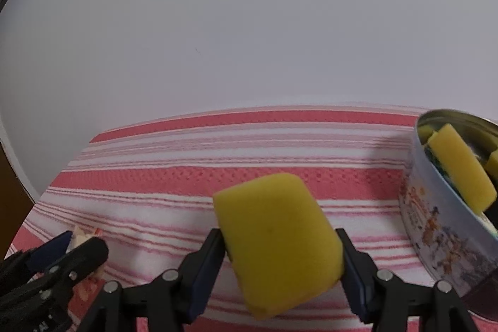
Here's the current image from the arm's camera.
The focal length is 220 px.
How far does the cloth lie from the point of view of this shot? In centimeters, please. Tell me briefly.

Seen from the camera, the cloth lies at a depth of 28.5 centimeters.

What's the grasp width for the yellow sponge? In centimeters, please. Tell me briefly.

The width of the yellow sponge is 5.2 centimeters.

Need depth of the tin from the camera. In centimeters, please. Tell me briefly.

Relative to the camera, the tin sits at a depth of 11.0 centimeters.

